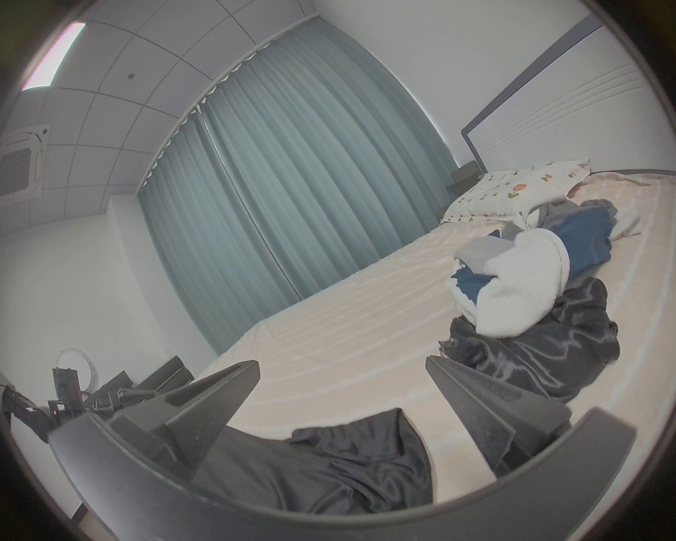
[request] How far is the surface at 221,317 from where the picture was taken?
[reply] Roughly 1.89 m
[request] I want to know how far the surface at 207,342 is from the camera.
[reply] Roughly 2.05 m
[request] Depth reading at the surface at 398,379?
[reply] Roughly 0.25 m
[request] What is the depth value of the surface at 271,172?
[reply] Roughly 1.39 m
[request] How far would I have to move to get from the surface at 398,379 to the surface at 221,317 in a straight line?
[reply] Roughly 2.22 m
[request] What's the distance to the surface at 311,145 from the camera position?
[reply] Roughly 1.29 m
